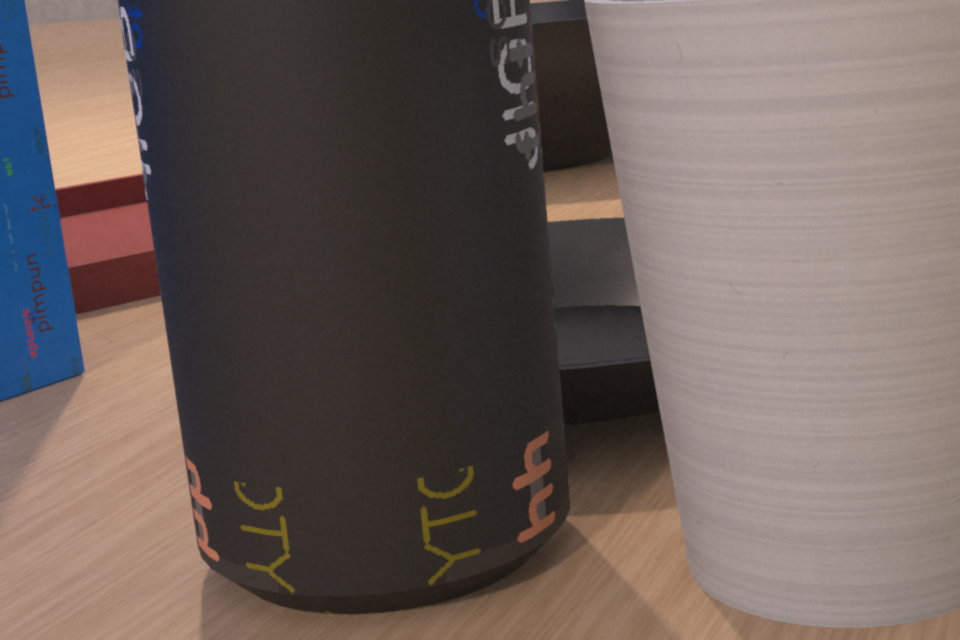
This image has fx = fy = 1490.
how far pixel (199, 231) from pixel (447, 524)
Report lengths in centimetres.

roughly 6 centimeters

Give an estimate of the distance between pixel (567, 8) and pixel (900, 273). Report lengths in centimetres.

roughly 59 centimeters

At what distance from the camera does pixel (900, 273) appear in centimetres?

roughly 20 centimeters

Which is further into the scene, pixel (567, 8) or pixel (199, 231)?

pixel (567, 8)

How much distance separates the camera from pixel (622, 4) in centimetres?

roughly 20 centimeters

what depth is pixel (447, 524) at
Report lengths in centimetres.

roughly 23 centimeters

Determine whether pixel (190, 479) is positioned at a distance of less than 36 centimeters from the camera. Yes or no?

yes

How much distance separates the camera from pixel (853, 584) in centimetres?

roughly 22 centimeters

